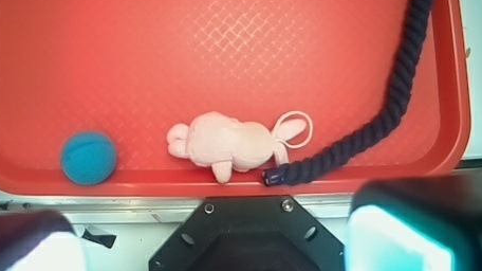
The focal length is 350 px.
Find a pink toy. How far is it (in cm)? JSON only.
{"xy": [220, 143], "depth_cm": 25.3}
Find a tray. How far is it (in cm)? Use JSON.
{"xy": [116, 24], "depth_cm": 28.5}
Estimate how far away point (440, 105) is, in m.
0.290
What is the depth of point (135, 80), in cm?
28.2
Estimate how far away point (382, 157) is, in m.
0.283
